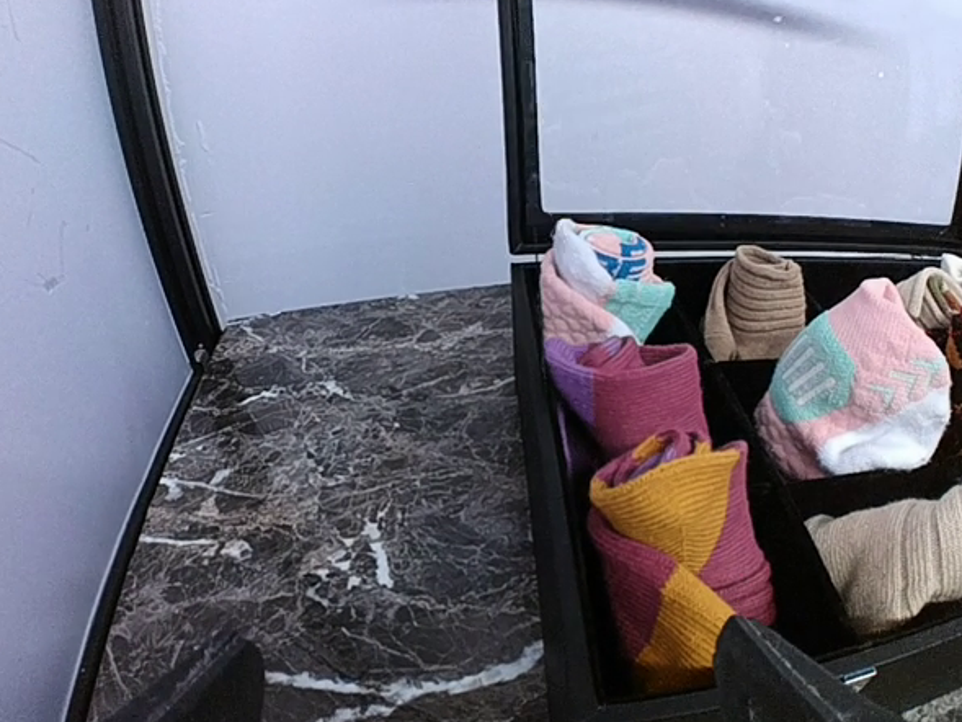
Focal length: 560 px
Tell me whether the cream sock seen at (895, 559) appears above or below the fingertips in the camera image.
In the camera image, the cream sock seen at (895, 559) is above the fingertips.
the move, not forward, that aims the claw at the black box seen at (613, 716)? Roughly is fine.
Approximately 0.03m right and 0.03m down.
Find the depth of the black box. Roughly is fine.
Close to 0.11m.
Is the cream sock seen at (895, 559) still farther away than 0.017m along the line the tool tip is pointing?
yep
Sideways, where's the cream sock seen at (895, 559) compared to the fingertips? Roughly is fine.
Just about 0.13m right.
